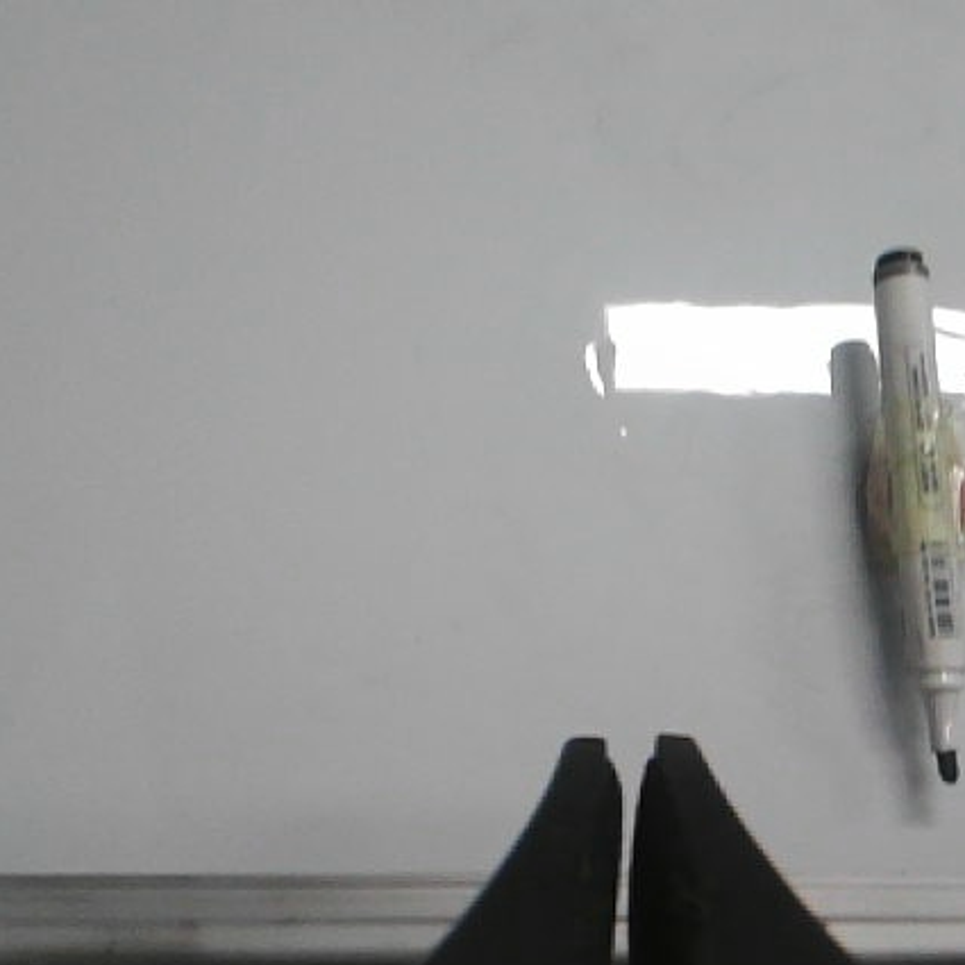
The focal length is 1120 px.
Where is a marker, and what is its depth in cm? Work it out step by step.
Location: (925, 493)
Edges: (922, 257), (922, 700)
Apparent size = 700 - 257 = 443 px
Real size: about 12.0 cm
Depth = focal length * real size / apparent size = 1120 * 12.0 / 443 = 30.3 cm
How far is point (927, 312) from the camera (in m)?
0.307
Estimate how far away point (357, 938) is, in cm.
25.7
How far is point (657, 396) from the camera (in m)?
0.319
